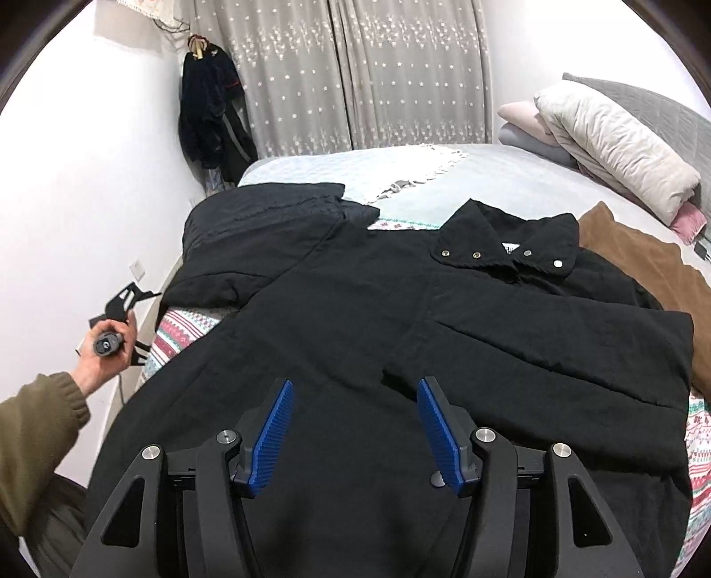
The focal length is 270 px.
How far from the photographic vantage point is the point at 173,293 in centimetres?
36.9

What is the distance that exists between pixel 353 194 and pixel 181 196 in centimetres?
144.6

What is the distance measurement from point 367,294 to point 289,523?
10.26 inches

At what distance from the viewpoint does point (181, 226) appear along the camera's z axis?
141.4 cm

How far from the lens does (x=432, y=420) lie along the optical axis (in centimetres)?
9.1

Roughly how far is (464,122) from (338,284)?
7.863 ft

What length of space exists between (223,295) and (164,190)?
1533mm

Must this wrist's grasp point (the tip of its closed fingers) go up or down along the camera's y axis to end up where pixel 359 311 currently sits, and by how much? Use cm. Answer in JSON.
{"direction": "up", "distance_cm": 3.5}

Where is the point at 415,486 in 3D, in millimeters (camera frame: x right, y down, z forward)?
(42, 129, 168)

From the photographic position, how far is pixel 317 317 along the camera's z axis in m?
0.309

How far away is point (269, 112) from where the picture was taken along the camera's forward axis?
1.617 metres

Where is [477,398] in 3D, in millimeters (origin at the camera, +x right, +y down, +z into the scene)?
(95, 70, 194)

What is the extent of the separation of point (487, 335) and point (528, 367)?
5.0 cm

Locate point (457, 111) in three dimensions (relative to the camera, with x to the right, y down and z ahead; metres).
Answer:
(0.856, -1.710, 1.780)

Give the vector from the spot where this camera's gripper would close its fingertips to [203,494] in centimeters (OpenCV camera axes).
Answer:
(-4.0, 1.0, -8.0)

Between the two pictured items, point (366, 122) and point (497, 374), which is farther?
point (366, 122)

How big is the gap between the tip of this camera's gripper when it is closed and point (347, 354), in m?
0.141

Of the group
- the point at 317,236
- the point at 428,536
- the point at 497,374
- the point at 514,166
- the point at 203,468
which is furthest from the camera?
the point at 514,166

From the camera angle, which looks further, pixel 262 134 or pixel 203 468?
pixel 262 134

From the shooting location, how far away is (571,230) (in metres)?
0.293

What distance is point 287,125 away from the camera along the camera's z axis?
172.4 centimetres

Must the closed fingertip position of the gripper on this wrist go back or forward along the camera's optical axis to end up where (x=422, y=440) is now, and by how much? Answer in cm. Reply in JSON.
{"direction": "forward", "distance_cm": 6.5}

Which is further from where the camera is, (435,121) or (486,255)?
(435,121)

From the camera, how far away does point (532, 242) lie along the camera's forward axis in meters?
0.319

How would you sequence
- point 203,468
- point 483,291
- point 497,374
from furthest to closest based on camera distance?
point 483,291 → point 497,374 → point 203,468

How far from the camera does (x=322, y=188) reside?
2.007 feet

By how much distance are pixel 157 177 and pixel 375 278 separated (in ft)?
5.450
